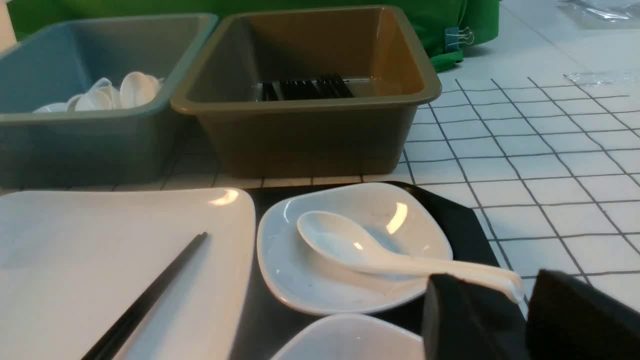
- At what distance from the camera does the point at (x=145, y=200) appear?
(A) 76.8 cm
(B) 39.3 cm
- (B) 39.3 cm
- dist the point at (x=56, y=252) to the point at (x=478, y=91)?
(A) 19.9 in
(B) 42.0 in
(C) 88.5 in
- (A) 19.9 in
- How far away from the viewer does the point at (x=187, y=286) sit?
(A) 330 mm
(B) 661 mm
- (A) 330 mm
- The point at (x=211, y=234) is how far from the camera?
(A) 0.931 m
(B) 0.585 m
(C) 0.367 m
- (C) 0.367 m
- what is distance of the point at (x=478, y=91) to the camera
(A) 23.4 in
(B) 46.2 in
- (A) 23.4 in
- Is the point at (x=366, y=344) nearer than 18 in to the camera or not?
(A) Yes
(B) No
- (A) Yes
